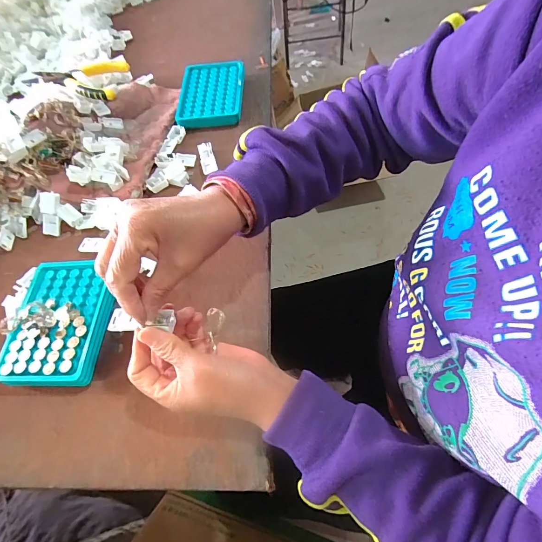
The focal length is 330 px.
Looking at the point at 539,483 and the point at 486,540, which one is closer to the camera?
the point at 539,483

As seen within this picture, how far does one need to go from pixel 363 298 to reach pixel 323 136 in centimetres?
39.5

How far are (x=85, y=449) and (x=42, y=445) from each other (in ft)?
0.147

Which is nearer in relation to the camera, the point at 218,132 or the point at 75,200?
the point at 75,200

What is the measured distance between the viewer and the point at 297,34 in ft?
6.840

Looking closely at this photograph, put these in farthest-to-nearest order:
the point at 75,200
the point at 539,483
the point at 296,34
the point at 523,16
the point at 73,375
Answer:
the point at 296,34, the point at 75,200, the point at 73,375, the point at 523,16, the point at 539,483

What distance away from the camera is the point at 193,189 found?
1.356ft

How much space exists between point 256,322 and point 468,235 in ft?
0.660

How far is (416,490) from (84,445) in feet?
0.931

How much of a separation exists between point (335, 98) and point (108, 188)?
1.022ft

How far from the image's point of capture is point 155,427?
30.1cm

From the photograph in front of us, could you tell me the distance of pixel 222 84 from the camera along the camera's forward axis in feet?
1.716

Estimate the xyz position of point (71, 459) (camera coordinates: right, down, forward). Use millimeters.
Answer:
(-180, 171, 299)

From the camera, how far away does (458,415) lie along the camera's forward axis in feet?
0.739

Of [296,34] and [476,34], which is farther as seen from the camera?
[296,34]

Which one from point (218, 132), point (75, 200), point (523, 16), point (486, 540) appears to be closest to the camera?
point (523, 16)

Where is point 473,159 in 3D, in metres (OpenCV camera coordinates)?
(0.156, -0.086, 0.252)

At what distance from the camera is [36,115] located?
454mm

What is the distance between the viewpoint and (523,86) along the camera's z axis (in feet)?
0.634

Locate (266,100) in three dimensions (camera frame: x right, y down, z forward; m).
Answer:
(-0.007, -0.265, 0.511)

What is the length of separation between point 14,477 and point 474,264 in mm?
429

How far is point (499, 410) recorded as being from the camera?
20.4cm

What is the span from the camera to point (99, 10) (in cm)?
70.2
